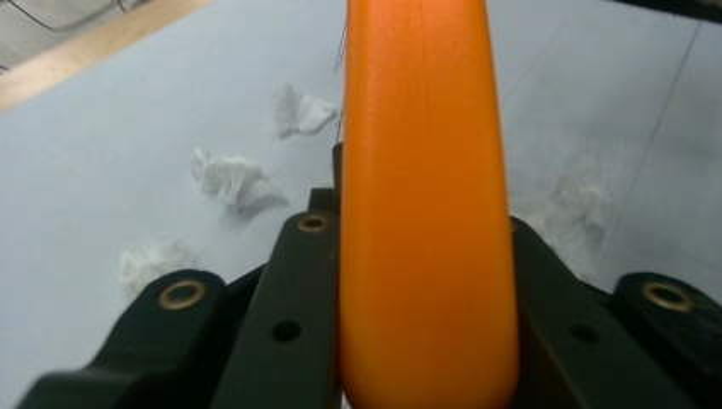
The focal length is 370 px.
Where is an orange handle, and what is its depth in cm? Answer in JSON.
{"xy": [429, 309], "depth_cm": 5.9}
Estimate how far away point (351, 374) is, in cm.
6.0
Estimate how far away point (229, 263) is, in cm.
19.1
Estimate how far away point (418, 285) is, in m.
0.060
